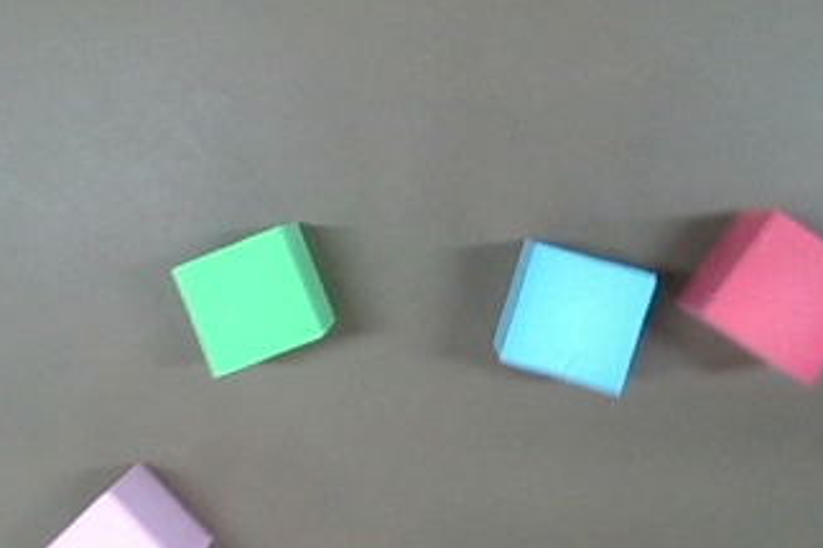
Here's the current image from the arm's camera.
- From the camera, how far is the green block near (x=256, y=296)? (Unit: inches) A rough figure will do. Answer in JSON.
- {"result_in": 20}
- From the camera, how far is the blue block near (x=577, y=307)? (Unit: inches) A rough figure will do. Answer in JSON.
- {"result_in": 19}
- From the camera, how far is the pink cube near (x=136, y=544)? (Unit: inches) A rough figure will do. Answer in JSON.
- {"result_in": 20}
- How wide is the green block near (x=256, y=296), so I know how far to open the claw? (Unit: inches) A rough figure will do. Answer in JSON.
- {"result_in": 3}
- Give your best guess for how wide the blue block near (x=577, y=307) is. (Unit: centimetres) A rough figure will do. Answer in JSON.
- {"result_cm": 6}
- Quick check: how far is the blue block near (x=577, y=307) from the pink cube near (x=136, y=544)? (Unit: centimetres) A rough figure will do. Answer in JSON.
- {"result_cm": 26}
